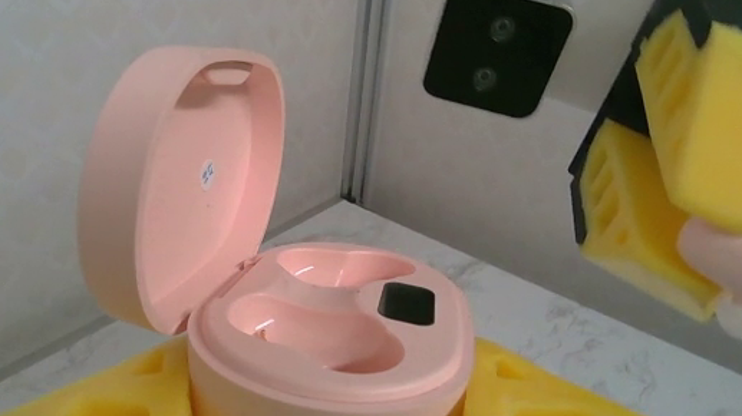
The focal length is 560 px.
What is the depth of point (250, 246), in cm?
10.8
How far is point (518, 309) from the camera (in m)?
0.66
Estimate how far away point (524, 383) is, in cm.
7.4
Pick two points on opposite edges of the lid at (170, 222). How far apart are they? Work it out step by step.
True span ≈ 3.7 cm
Edges: (150, 327), (205, 50)
Apparent span = √((205 − 150)² + (327 − 50)²) = 282 px
